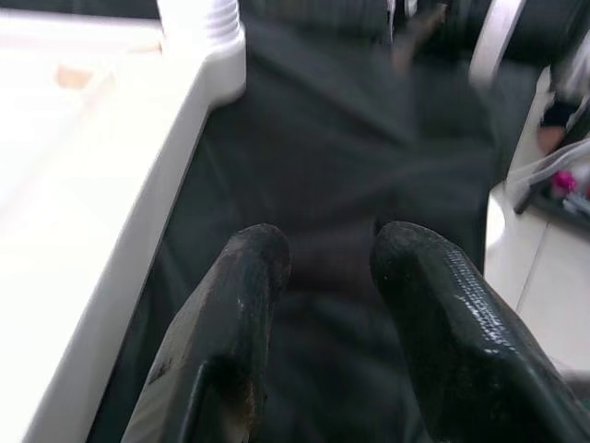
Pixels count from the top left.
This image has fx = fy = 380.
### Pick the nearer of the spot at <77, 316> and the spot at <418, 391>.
The spot at <418, 391>.

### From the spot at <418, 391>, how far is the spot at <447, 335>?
About 17 mm.

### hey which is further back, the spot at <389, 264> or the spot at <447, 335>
The spot at <389, 264>.

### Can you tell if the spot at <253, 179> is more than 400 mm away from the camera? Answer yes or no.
No.

